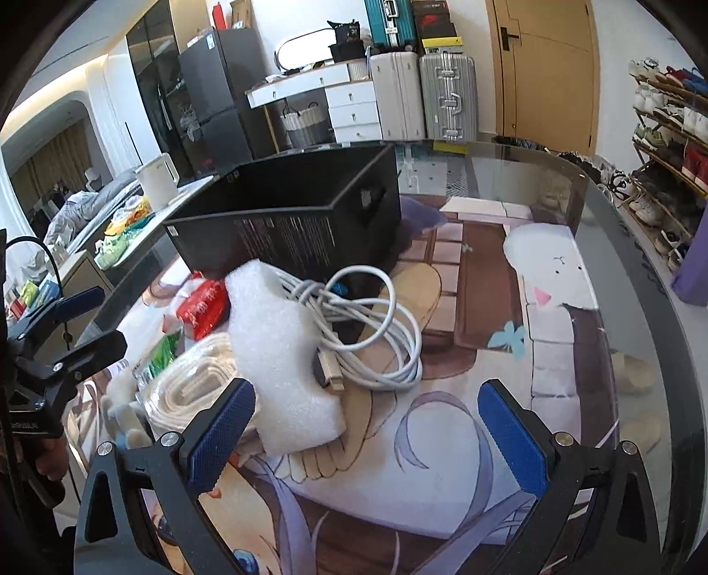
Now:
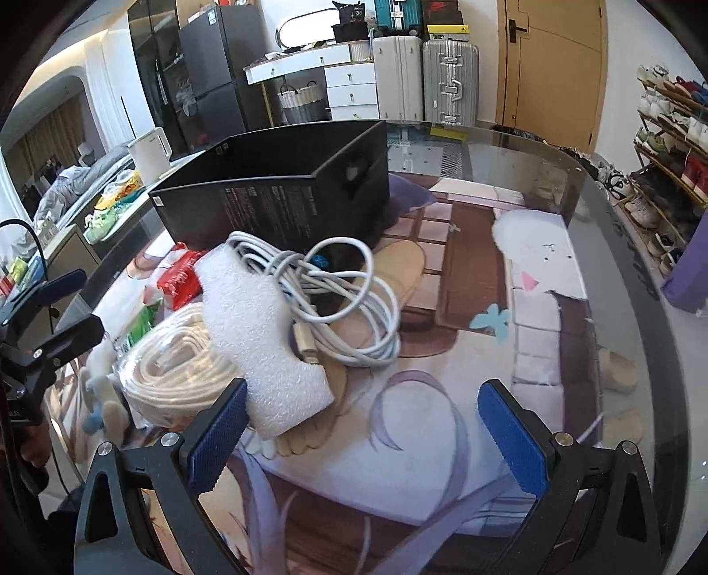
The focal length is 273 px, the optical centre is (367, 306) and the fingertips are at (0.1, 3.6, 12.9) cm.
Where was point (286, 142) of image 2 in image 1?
[299, 171]
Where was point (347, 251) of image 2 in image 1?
[366, 279]
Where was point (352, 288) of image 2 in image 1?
[372, 314]
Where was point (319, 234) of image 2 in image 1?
[337, 262]
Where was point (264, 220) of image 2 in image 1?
[283, 250]
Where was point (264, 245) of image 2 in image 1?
[284, 275]
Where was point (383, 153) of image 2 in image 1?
[394, 179]
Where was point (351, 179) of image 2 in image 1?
[365, 206]
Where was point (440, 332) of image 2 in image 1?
[459, 353]
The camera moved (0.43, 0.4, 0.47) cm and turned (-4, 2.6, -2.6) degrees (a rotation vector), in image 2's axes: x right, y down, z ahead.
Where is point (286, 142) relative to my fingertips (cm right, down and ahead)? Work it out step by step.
Match in image 1: (299, 171)
Lens distortion: too large to triangulate
Depth ≈ 21.4 cm
Right of the camera ≈ -7.6 cm
Down from the camera ≈ -15.4 cm
From the fingertips = (right, down, depth) - fingertips = (-7.6, -15.4, 21.4) - (0.1, 3.6, 12.9) = (-7.7, -19.0, 8.5) cm
Between the fingers? no
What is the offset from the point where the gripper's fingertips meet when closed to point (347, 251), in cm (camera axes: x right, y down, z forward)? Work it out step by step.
Match in image 1: (366, 279)
Lens distortion: small
Corrected for the turn = (366, 279) rotated by (4, -2.6, 2.6) degrees = (355, 259)
Disparity in x = 355 - 347 = 8 px, too small to triangulate
Depth ≈ 16.8 cm
Right of the camera = (x - centre x) * depth / focal length = (347 - 367) * 16.8 / 273 = -1.2 cm
Down from the camera = (y - centre y) * depth / focal length = (251 - 306) * 16.8 / 273 = -3.4 cm
From the fingertips = (right, down, depth) - fingertips = (-1.2, -3.4, 16.8) - (0.1, 3.6, 12.9) = (-1.3, -7.0, 3.9) cm
Between the fingers? no
